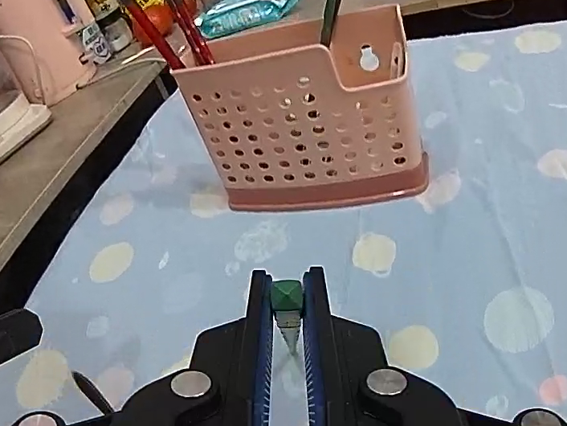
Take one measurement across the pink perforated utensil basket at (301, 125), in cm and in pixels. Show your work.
Real span: about 16.2 cm
Edge pixels: (284, 22), (317, 207)
Span in pixels = sqrt((317 - 284)^2 + (207 - 22)^2) = 188 px
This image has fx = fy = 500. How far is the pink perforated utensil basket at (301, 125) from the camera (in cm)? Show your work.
Depth = focal length * real span / span in pixels = 500 * 16.2 / 188 = 43.1 cm
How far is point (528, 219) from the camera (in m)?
0.34
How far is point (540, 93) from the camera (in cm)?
46.0
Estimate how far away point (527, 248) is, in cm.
31.8
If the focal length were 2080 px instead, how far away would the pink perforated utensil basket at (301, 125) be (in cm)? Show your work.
Depth = focal length * real span / span in pixels = 2080 * 16.2 / 188 = 179.2 cm
